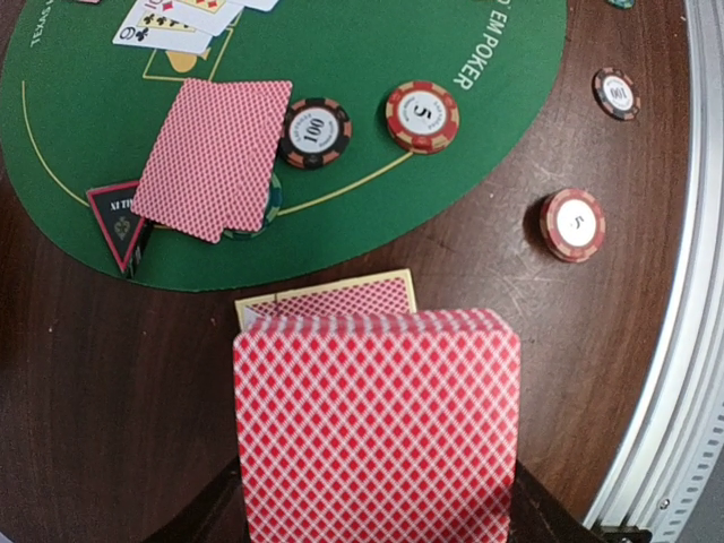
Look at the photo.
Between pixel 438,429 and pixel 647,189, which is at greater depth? Pixel 647,189
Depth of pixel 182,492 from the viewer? About 21.0 cm
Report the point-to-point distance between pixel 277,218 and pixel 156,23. About 18.0 cm
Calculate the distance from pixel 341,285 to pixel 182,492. About 18.2 cm
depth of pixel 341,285 About 18.7 cm
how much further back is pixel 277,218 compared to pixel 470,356 About 12.5 cm
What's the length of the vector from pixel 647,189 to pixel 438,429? About 23.6 cm
